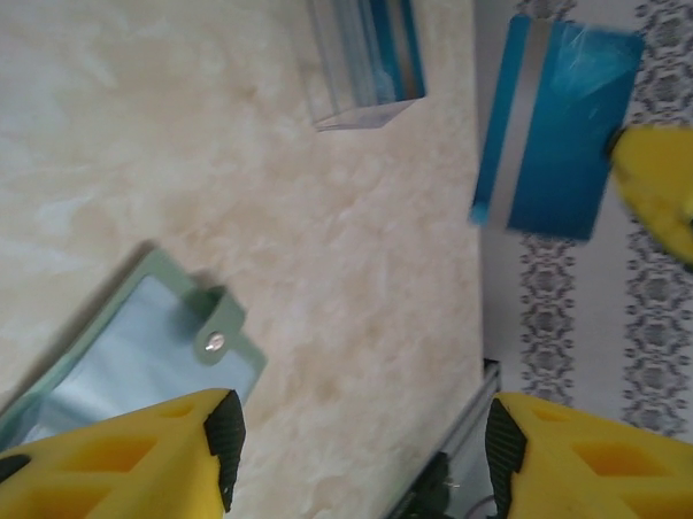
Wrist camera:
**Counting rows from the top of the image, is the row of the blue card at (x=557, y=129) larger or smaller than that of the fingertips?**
smaller

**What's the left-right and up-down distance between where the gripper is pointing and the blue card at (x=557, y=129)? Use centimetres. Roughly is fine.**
8 to the right / 3 up

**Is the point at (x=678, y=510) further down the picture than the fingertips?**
yes

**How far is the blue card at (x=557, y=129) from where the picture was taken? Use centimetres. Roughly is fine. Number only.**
18

